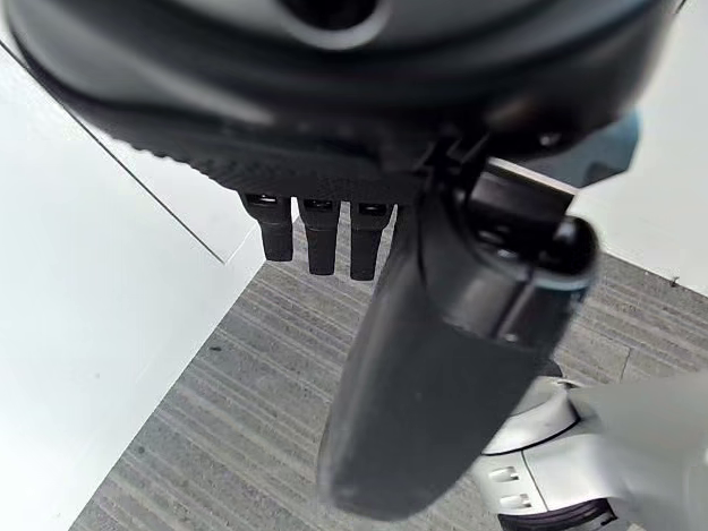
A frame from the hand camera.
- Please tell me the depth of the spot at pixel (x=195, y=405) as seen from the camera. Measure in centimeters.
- around 61.2 centimeters
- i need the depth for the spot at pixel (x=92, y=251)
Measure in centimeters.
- around 41.5 centimeters
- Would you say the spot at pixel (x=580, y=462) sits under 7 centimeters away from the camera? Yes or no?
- no
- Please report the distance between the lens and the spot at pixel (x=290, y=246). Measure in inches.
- around 5.7 inches
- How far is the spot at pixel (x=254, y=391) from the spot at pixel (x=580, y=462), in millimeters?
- around 541 millimeters
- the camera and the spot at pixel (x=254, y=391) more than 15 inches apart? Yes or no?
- yes
